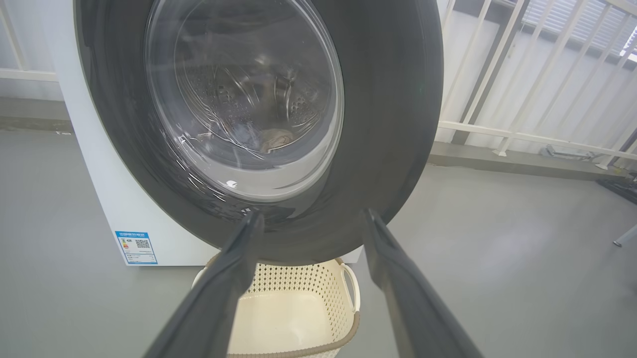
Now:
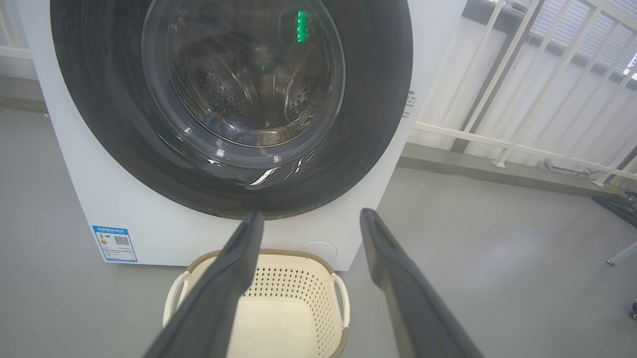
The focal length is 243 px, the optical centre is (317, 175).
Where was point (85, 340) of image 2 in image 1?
[114, 338]
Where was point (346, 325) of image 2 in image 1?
[357, 309]
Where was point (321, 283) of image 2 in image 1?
[331, 274]
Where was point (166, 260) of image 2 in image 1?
[184, 261]
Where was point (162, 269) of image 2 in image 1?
[182, 269]
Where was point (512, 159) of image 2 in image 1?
[513, 147]
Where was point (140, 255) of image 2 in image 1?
[159, 257]
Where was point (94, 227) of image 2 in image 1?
[117, 233]
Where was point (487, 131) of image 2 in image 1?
[486, 121]
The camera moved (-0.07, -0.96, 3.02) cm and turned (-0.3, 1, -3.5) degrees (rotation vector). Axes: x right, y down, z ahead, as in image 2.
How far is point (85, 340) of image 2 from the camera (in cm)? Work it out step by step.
Match in image 1: (114, 338)
Lens distortion: too large to triangulate
Depth by eye ≈ 41.2 cm
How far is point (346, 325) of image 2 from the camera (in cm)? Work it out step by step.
Match in image 1: (357, 309)
Lens distortion: small
Without the rotation = (357, 309) rotated by (0.3, -1, 3.5) degrees = (344, 309)
Parallax in y = 309 − 325 = -16 px
Pixels from centre = 309 − 175 = 134 px
Depth = (focal length × move down − pixels from centre × move ahead) / parallax = (243 × (-0.96) − 134 × 3.02) / (-16) = (-233.28 − 404.68) / (-16) = -637.96 / (-16) = 39.9 cm
